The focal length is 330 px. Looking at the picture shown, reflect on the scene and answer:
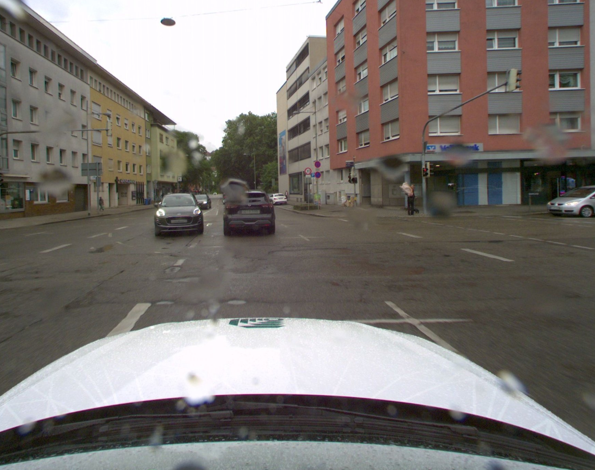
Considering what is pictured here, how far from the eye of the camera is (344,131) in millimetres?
30493

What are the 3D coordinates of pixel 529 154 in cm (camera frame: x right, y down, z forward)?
(1416, -507, 2242)

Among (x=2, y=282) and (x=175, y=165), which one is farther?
(x=175, y=165)

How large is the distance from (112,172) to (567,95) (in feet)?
139

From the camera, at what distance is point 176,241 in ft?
32.1

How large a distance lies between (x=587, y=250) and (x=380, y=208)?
16560 mm

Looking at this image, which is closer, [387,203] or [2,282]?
[2,282]

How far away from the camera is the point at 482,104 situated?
75.0 ft

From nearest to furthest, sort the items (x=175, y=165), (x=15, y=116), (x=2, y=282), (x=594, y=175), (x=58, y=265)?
(x=2, y=282)
(x=58, y=265)
(x=15, y=116)
(x=594, y=175)
(x=175, y=165)

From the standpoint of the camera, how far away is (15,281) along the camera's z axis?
17.8 ft

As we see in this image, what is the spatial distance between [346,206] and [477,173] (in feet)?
32.9

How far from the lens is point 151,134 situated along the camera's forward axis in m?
50.7

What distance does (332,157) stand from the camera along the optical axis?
33.5 m

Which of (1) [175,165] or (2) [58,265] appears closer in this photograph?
(2) [58,265]

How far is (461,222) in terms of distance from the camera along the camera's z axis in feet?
52.1

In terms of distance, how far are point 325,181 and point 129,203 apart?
2694 cm

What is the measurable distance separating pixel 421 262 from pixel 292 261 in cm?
260

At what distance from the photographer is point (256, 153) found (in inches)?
2916

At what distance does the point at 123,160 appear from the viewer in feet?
131

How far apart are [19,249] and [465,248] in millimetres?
12071

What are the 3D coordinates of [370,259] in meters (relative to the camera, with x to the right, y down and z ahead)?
(1.49, 0.47, 7.54)

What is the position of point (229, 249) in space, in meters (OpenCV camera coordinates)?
(-1.84, 0.35, 8.64)

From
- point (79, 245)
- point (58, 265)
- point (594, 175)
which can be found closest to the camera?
point (58, 265)
